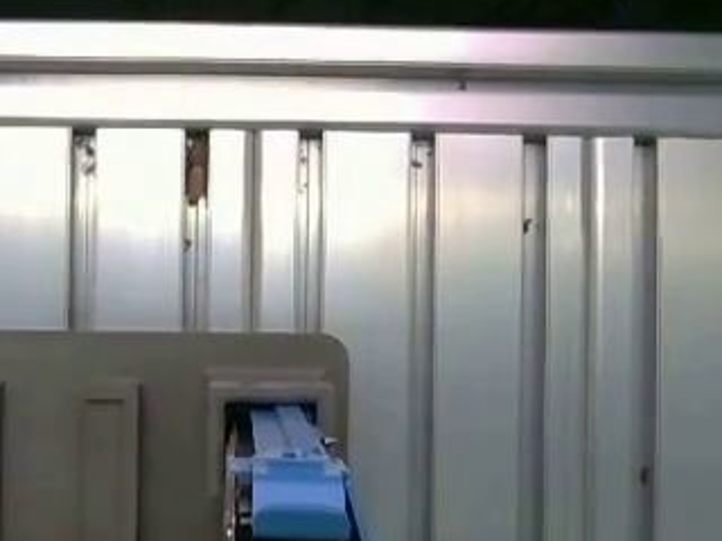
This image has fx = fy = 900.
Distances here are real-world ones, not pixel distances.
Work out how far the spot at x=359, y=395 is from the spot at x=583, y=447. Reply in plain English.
The real-world distance between the spot at x=359, y=395 and the spot at x=583, y=447 is approximately 0.082 metres.
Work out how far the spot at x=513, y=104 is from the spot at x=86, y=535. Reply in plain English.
The real-world distance between the spot at x=513, y=104 and the spot at x=86, y=535 is approximately 0.208 metres.
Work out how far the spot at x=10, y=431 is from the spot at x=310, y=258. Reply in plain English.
The real-world distance between the spot at x=10, y=431 and the spot at x=310, y=258 is approximately 0.119 metres.
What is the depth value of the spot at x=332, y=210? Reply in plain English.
The z-distance from the camera to the spot at x=332, y=210 is 0.315 metres.
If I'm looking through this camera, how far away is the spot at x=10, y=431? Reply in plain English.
From the lens, the spot at x=10, y=431 is about 0.288 metres away.
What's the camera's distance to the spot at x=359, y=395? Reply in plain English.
Measured from the camera, the spot at x=359, y=395 is 0.314 metres away.
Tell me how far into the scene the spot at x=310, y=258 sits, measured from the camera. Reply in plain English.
The camera sees the spot at x=310, y=258 at a depth of 0.317 metres.
